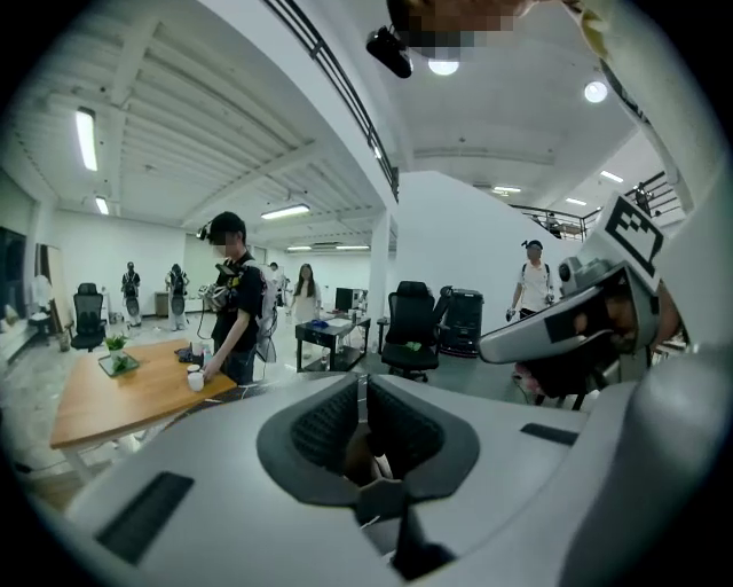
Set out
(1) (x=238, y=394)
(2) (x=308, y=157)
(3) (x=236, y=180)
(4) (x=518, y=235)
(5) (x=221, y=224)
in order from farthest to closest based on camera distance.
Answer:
1. (4) (x=518, y=235)
2. (3) (x=236, y=180)
3. (2) (x=308, y=157)
4. (5) (x=221, y=224)
5. (1) (x=238, y=394)

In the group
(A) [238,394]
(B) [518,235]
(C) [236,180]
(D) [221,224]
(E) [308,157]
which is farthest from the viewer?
(B) [518,235]

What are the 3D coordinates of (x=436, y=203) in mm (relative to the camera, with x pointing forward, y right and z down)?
(3375, 1506, -1957)

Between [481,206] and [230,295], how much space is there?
4.382 meters

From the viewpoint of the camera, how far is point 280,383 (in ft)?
1.544

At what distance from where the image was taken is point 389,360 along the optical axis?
146.8cm

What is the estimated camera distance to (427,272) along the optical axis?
3475 millimetres

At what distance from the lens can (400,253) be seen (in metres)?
3.639

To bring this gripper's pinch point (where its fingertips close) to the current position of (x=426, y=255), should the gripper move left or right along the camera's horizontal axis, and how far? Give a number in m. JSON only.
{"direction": "right", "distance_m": 1.226}

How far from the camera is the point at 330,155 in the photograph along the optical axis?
1.499 meters

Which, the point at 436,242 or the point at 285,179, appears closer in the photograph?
the point at 285,179

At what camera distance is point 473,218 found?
3.165 m

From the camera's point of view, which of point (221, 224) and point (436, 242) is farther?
point (436, 242)

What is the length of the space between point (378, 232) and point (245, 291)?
2464 mm

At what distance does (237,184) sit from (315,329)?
8.537 feet

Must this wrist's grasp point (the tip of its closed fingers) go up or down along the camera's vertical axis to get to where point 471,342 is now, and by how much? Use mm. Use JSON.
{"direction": "down", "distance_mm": 764}

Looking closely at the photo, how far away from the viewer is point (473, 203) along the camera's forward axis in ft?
10.328

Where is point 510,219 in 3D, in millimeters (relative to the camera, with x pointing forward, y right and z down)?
(2945, 3073, -1592)

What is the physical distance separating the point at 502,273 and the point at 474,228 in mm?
1100

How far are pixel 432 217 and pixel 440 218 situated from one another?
0.567 ft

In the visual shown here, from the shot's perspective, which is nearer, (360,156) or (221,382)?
(221,382)

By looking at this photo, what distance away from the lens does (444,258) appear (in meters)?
3.367

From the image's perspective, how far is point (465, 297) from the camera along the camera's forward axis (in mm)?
2636

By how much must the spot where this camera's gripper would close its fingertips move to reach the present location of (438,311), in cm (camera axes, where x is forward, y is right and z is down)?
(195.9, 87.2, 17.3)

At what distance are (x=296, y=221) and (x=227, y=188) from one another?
1903 mm

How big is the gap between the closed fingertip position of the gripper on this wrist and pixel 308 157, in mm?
2288

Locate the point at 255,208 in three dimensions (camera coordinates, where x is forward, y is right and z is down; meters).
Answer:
(3.238, -2.488, -1.900)
